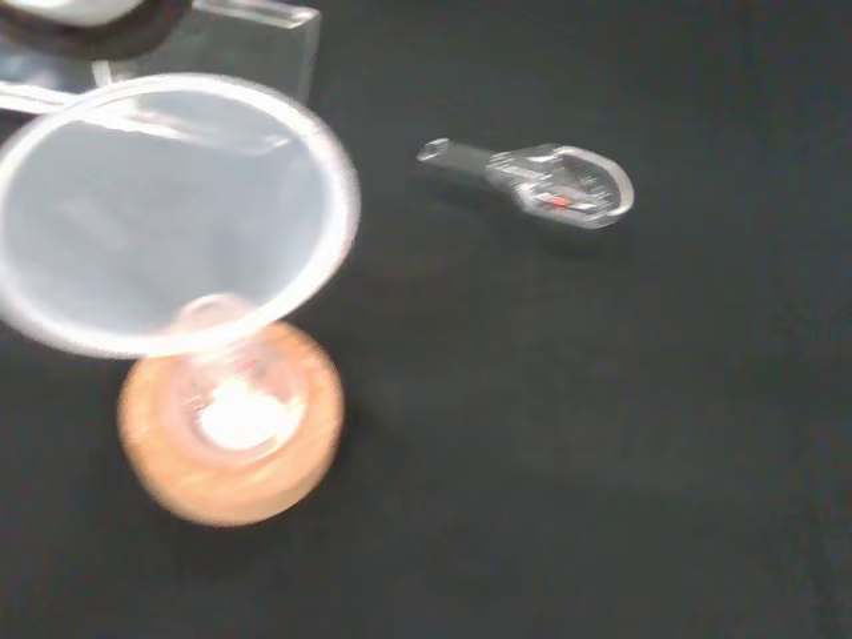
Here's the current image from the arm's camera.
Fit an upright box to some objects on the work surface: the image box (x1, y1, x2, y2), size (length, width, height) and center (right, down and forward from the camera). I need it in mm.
round wooden base: [118, 322, 343, 526], [81, 66, 33], [-72, 45, 317] mm
clear plastic scoop: [418, 138, 634, 229], [108, 31, 23], [52, -72, 414] mm

